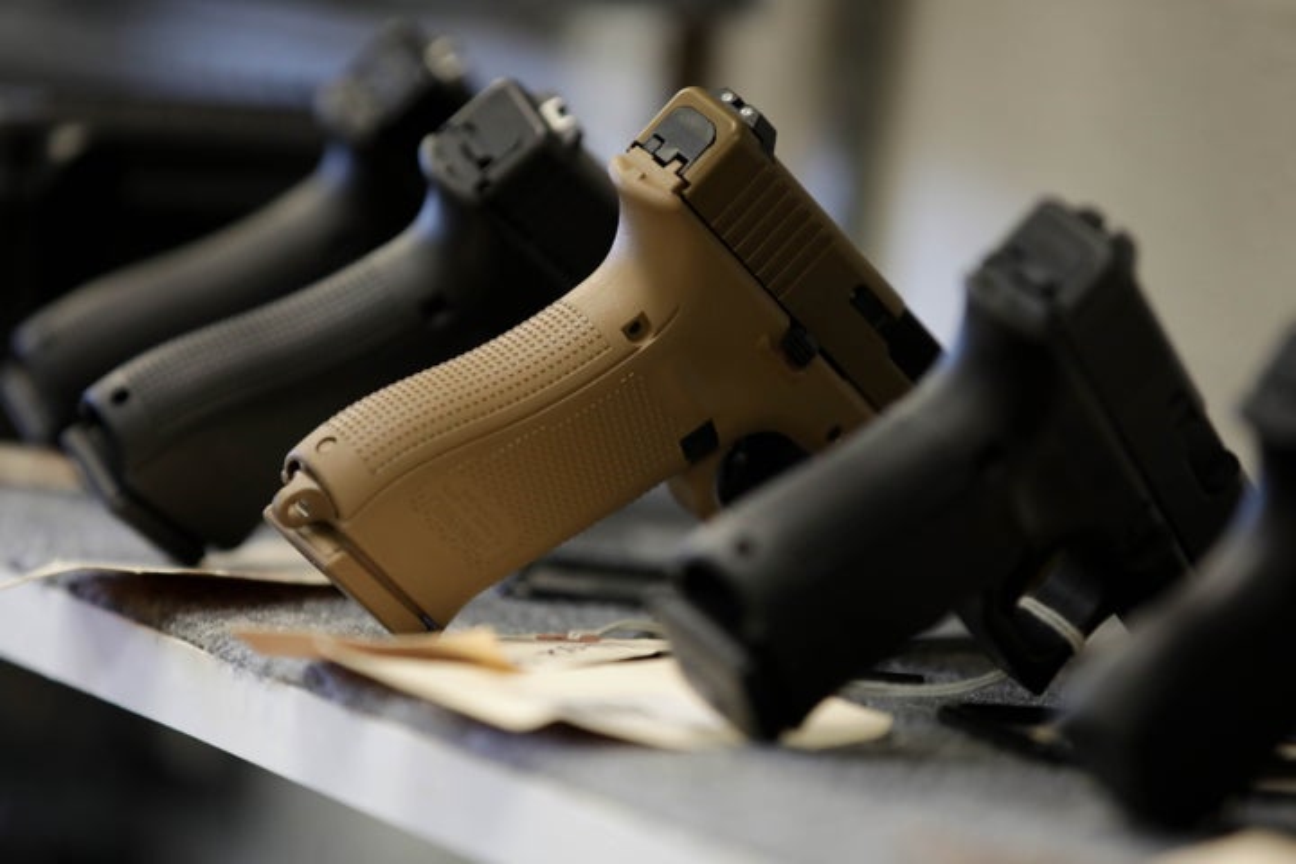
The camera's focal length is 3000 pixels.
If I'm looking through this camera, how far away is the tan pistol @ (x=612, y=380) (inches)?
26.0 inches.
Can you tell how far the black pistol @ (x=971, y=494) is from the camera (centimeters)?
56.8 centimeters.
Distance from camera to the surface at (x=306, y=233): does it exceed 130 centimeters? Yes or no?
No.
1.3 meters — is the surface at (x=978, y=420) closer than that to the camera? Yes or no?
Yes.
